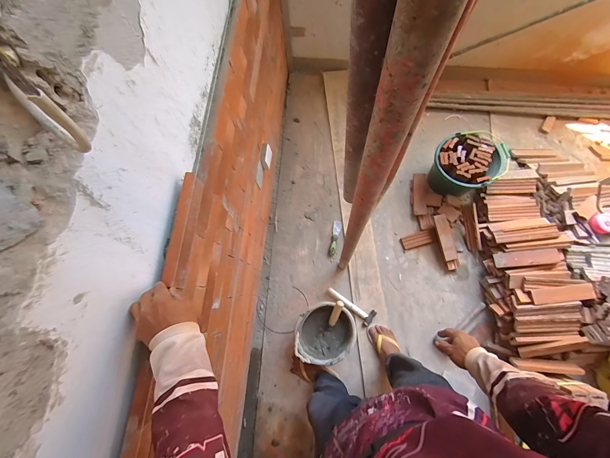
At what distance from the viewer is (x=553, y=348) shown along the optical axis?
1.101m

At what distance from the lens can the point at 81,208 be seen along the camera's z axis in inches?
13.61

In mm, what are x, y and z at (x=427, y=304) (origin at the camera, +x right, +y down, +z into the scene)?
(595, 370, 1307)

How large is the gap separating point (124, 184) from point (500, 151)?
1488 millimetres

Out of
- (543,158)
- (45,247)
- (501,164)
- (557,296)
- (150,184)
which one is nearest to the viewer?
(45,247)

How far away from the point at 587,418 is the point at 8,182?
0.736 m

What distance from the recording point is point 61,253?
32.5 centimetres

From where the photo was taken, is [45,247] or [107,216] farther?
[107,216]

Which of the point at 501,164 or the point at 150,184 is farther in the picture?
the point at 501,164

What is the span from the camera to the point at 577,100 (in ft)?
4.965

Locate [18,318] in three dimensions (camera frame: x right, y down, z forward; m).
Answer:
(-0.303, 0.094, 0.283)

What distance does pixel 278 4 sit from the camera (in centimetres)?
121.9

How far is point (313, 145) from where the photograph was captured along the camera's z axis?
1536mm

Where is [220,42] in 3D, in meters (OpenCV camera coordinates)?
(-0.225, -0.493, 0.710)

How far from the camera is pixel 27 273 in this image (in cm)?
29.0

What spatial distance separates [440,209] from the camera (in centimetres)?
140.0

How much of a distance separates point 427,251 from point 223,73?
119.3cm

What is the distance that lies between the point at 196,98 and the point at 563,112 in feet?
6.402

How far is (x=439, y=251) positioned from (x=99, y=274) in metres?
1.377

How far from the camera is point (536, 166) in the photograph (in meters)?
1.389

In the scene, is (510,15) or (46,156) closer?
(46,156)

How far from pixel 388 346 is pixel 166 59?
1.267 m

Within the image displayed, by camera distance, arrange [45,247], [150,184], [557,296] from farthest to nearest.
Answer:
[557,296]
[150,184]
[45,247]
